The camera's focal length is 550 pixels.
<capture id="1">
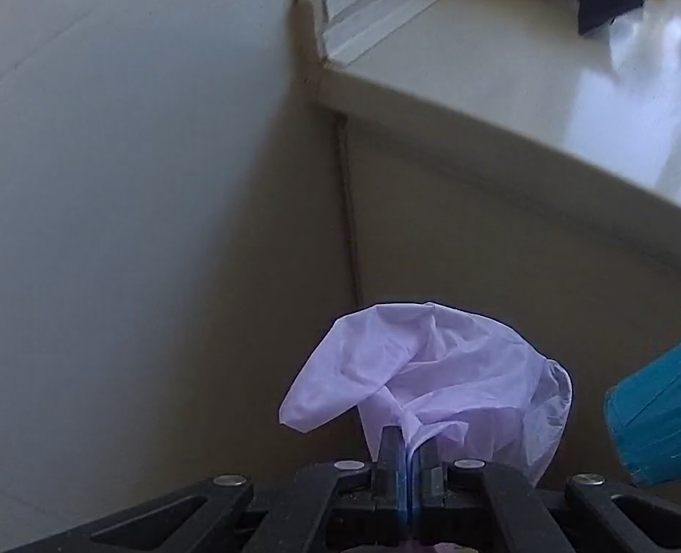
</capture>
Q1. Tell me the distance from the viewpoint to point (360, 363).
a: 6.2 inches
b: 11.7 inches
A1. a

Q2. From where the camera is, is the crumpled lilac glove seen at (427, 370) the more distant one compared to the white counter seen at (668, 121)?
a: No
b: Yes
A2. a

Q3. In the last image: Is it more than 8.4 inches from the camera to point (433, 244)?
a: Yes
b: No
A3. a

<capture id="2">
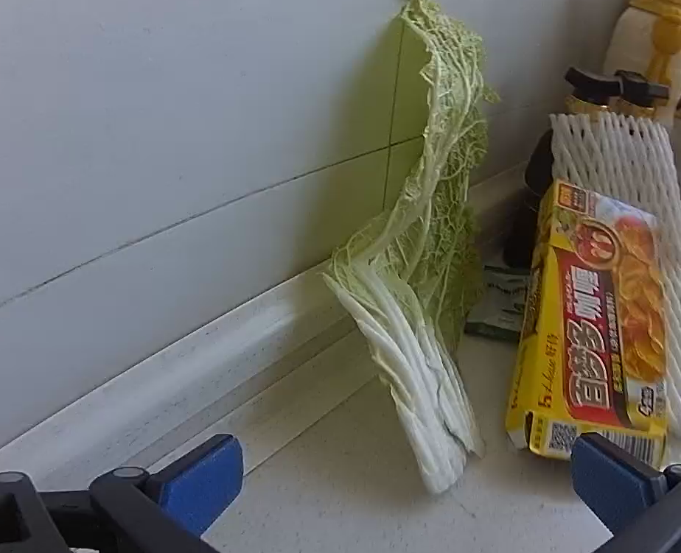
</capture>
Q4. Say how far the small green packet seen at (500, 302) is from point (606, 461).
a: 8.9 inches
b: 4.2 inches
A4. a

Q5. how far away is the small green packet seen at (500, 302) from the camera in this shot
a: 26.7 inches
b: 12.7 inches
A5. b

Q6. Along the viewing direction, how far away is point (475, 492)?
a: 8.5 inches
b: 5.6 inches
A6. a

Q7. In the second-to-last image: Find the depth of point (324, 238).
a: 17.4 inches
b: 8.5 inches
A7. a

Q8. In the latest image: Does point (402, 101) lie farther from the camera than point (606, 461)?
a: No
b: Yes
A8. b

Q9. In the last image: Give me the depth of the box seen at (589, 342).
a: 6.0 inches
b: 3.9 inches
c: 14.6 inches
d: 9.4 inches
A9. d

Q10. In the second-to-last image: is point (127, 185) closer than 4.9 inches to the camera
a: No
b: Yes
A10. a

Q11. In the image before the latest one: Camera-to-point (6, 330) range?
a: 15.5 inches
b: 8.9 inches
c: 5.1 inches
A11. b

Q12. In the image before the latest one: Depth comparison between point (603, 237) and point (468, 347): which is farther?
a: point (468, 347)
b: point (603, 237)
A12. b

